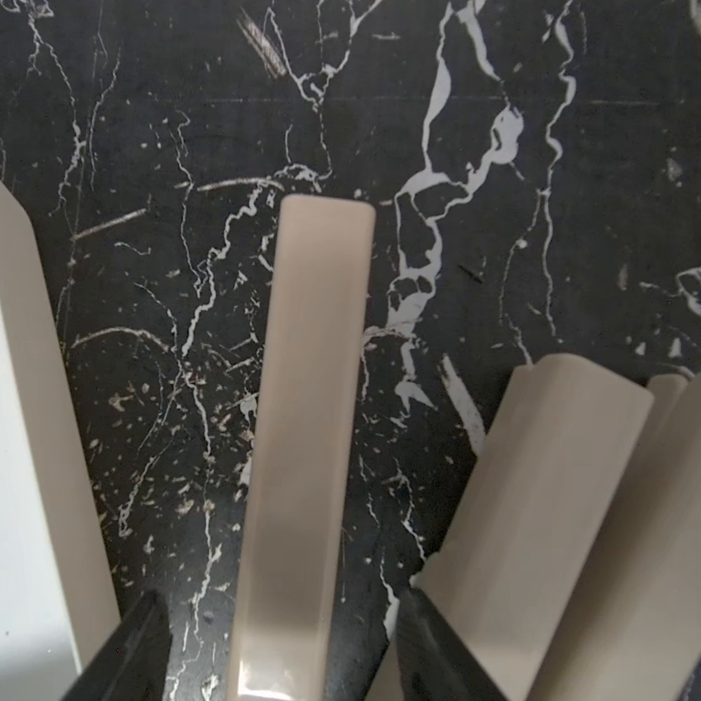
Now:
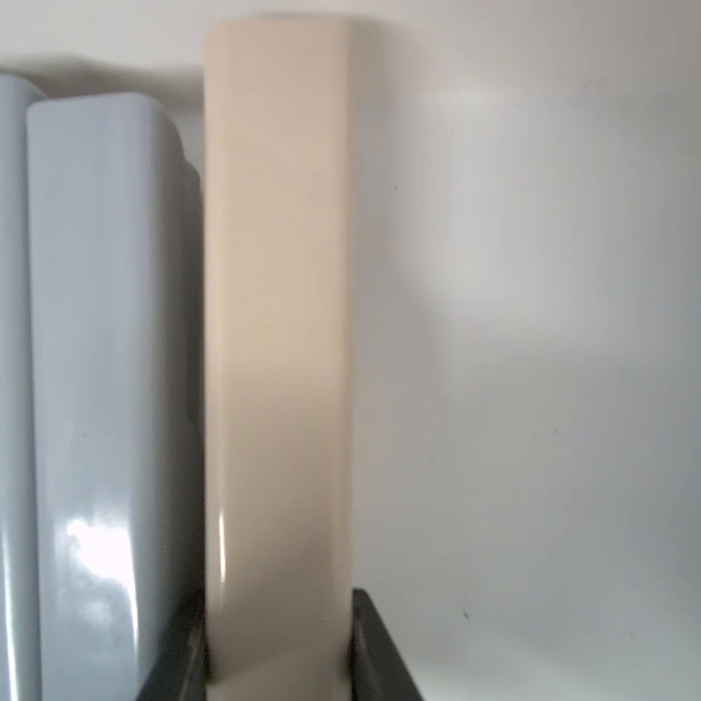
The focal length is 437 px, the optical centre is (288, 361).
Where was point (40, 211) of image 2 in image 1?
out of view
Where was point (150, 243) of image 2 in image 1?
out of view
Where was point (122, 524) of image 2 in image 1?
out of view
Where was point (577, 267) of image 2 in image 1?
out of view
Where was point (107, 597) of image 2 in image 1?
out of view
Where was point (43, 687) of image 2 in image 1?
out of view
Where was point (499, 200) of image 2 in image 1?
out of view
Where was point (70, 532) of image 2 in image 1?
out of view
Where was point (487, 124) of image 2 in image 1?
out of view
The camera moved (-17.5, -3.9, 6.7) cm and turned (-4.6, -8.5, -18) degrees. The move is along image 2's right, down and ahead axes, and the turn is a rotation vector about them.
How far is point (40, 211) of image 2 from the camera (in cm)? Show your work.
Same point in image 1: out of view, so can't triangulate
Depth: about 8.1 cm
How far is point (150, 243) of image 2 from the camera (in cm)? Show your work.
Same point in image 1: out of view, so can't triangulate
Depth: about 8.0 cm
